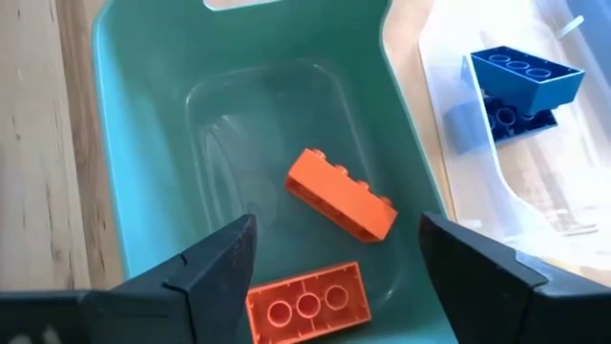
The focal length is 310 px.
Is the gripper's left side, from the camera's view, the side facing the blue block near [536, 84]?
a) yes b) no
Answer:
b) no
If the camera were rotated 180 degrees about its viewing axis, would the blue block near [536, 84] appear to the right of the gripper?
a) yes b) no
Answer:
b) no
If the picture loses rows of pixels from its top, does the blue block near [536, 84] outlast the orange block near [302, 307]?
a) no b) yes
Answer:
a) no
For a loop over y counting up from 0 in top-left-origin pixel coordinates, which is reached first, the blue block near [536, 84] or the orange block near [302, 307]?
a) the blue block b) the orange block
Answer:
a) the blue block
